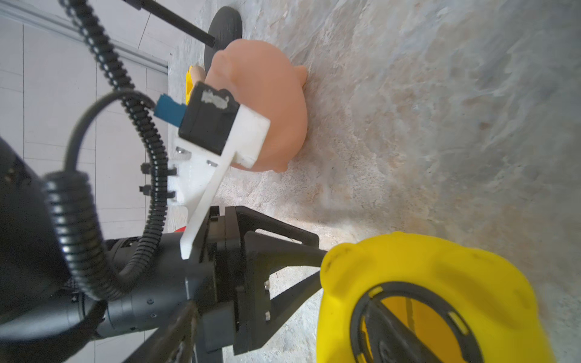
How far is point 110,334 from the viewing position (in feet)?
0.418

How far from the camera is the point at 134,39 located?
23.66 inches

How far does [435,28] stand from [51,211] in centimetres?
24.0

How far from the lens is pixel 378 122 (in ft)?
0.595

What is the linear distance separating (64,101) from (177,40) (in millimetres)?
348

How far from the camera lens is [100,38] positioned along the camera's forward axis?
0.097m

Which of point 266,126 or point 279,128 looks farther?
point 279,128

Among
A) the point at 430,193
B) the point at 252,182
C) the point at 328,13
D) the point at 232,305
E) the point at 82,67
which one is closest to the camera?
the point at 232,305

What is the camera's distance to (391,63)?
0.570ft

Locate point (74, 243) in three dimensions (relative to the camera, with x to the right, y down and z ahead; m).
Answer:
(-0.071, 0.016, 0.070)

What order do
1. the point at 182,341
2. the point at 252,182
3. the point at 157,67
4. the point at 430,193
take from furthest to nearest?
the point at 157,67, the point at 252,182, the point at 430,193, the point at 182,341

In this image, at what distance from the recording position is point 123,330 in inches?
5.02

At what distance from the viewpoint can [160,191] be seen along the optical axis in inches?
5.12

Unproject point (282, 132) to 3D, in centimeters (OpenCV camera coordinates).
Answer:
(0.1, -5.0, 18.6)

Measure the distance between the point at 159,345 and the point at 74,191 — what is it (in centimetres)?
5.4

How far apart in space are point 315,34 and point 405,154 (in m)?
0.166

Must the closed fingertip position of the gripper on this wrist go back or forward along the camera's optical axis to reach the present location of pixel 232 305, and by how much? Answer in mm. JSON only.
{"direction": "forward", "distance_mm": 21}

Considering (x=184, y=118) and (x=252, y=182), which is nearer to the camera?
(x=184, y=118)

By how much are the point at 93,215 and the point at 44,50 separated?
2.673ft

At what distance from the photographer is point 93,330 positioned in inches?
4.66

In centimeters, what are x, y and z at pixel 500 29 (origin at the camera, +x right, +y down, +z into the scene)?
(13.8, -9.6, 12.9)

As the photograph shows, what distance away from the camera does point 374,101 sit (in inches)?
7.25

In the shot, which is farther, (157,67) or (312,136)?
(157,67)

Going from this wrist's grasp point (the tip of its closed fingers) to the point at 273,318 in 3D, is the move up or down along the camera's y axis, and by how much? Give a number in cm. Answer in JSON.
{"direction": "down", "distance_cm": 2.9}

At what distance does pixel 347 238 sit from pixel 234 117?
15.0 cm

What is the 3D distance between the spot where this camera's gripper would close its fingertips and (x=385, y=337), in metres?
0.043

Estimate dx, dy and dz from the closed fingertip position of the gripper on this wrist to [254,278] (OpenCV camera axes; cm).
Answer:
(-1.7, -0.2, 2.9)
